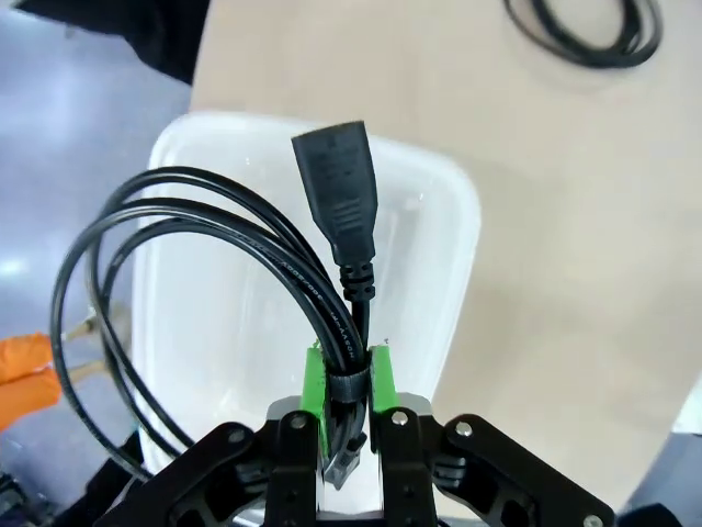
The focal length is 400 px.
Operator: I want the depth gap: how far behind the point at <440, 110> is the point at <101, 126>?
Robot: 38.0 inches
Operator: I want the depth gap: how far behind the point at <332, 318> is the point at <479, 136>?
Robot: 6.9 inches
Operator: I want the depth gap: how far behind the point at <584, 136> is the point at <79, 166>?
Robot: 40.7 inches
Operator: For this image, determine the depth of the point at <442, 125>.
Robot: 12.1 inches
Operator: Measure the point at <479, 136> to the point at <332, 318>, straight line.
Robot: 9.6 inches
